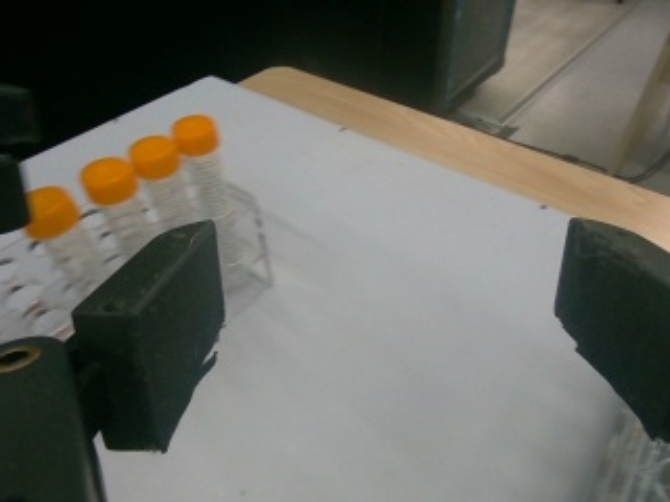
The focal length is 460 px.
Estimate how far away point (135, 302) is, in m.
0.068
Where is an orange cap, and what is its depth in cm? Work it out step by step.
Pixel: (53, 214)
Edges: (52, 187), (52, 237)
Apparent size = 237 - 187 = 50 px
Actual size ≈ 2.0 cm
Distance from the camera = focal length × actual size / apparent size = 460 × 2.0 / 50 = 18.4 cm
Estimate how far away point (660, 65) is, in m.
1.246
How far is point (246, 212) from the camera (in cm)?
25.2
